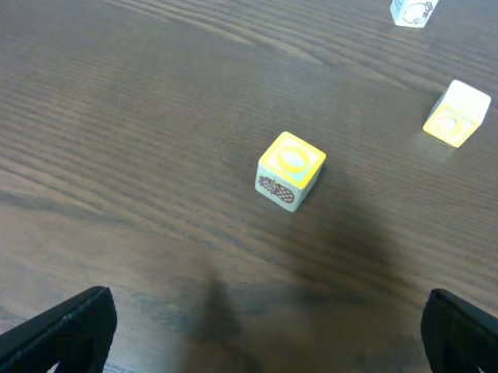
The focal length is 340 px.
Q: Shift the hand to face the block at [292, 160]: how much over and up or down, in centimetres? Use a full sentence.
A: Aligning the claw with the block at [292, 160] in the gripper frame takes 1.5 cm right and 0.2 cm up.
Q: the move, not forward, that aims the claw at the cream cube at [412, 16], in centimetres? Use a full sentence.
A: The lateral and vertical move bringing the gripper in line with the cream cube at [412, 16] is 13.7 cm right and 7.8 cm up.
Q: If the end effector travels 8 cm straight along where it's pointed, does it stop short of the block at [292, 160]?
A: yes
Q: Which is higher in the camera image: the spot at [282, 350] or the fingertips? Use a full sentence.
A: In the camera image, the fingertips appear higher than the spot at [282, 350].
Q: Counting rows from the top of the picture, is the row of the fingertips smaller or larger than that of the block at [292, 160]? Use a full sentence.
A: The row number is larger for the fingertips.
